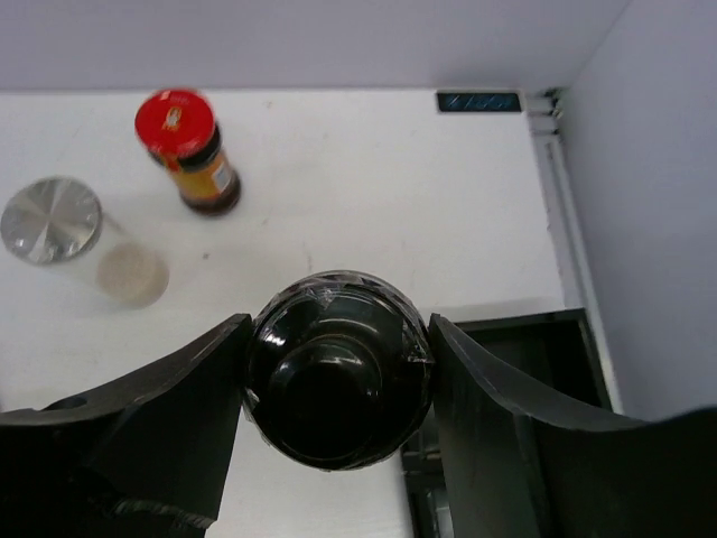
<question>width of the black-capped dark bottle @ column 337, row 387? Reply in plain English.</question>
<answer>The real-world width of the black-capped dark bottle @ column 337, row 387 is close to 5.1 cm.</answer>
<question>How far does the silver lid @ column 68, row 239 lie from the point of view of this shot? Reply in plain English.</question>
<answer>The silver lid @ column 68, row 239 lies at roughly 31.6 cm from the camera.</answer>
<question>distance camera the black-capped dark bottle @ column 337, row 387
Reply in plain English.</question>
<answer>The estimated depth of the black-capped dark bottle @ column 337, row 387 from the camera is 10.9 cm.</answer>
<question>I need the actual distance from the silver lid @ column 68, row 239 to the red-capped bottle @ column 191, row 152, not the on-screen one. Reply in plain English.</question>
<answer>The estimated distance from the red-capped bottle @ column 191, row 152 to the silver lid @ column 68, row 239 is 11.6 cm.</answer>
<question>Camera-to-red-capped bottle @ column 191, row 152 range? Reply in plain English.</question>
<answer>The estimated depth of the red-capped bottle @ column 191, row 152 from the camera is 36.9 cm.</answer>
